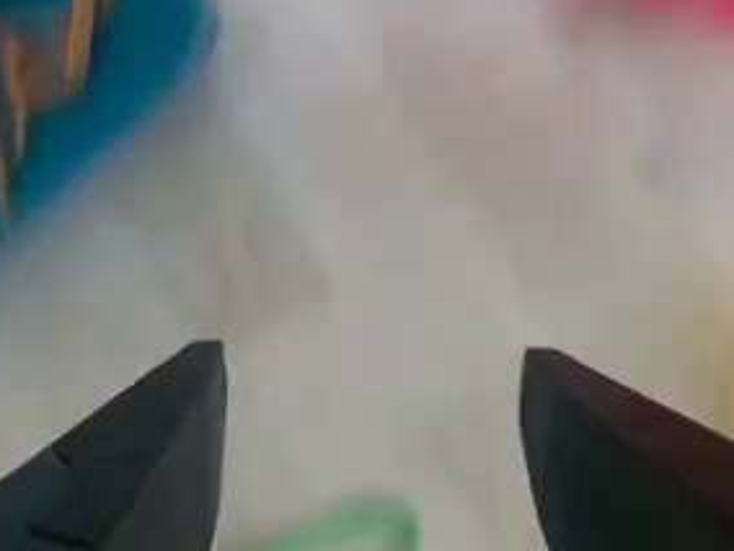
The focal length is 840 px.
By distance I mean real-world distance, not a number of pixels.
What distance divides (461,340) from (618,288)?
0.161ft

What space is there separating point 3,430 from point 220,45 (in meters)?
0.148

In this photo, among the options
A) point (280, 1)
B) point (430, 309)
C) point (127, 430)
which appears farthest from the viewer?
point (430, 309)

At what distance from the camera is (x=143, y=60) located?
24.1cm

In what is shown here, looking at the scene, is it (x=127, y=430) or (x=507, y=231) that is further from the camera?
(x=507, y=231)

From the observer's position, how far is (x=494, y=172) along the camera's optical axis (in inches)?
9.77

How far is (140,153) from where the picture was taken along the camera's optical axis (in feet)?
0.821

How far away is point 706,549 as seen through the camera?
2.76 inches

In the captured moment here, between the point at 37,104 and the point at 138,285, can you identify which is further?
the point at 138,285

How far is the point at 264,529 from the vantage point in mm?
281

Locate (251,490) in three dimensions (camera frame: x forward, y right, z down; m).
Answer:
(0.278, -0.038, 0.070)

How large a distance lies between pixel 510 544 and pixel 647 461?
213 mm

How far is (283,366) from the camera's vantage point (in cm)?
26.6

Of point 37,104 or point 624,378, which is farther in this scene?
point 624,378

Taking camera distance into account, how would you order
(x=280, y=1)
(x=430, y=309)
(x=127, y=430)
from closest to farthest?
1. (x=127, y=430)
2. (x=280, y=1)
3. (x=430, y=309)

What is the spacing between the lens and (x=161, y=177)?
25.2cm

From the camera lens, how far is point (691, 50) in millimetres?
237

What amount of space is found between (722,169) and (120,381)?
0.637ft

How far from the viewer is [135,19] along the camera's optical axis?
237 millimetres

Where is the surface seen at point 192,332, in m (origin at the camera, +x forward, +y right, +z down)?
(0.264, -0.056, 0.018)

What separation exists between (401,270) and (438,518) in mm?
83

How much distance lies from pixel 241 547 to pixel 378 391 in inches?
2.86

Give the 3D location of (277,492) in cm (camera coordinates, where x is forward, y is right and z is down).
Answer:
(27.7, -3.0, 7.1)
